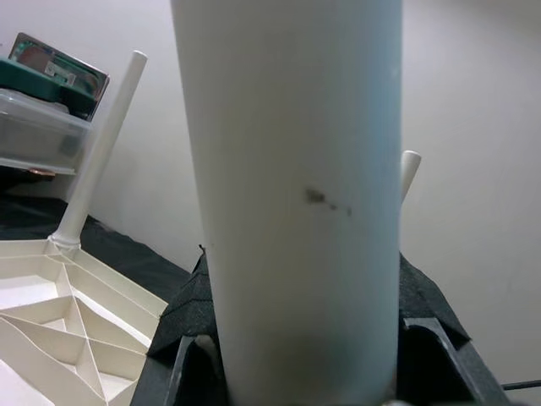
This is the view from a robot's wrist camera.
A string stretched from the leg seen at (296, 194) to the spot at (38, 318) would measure 0.466m.
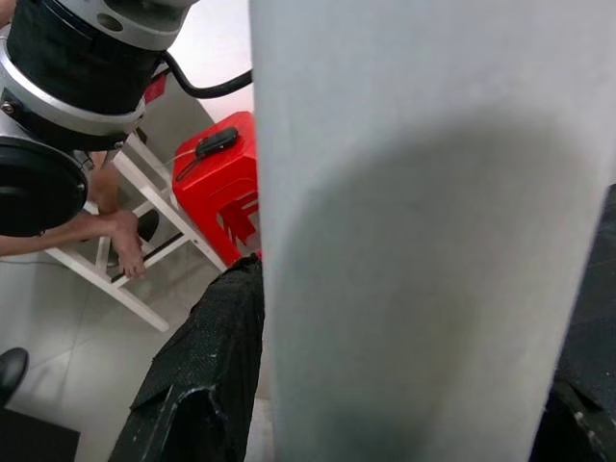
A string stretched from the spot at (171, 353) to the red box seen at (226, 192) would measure 0.915m.
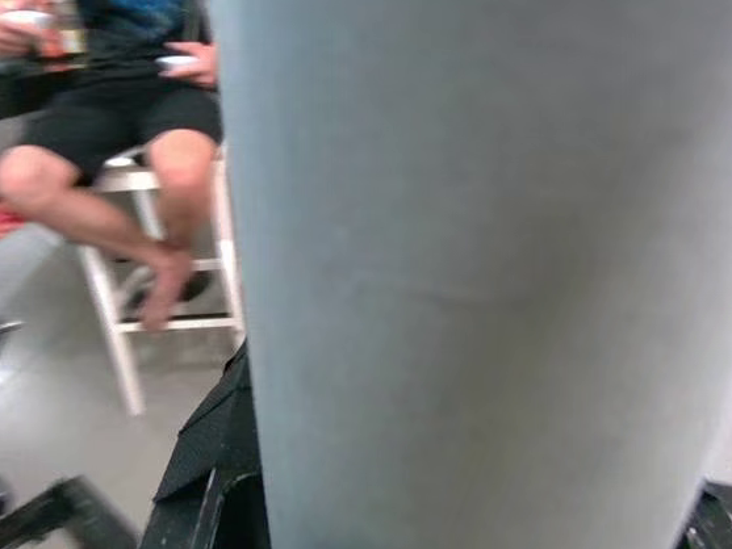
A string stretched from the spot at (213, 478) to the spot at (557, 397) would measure 0.040m.
